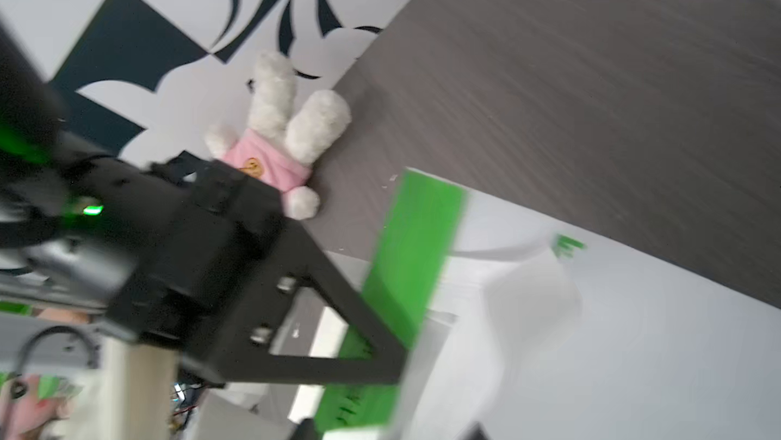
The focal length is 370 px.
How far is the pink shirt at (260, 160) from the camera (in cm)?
54.0
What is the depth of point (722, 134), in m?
0.321
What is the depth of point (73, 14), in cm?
48.8
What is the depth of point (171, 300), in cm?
12.3
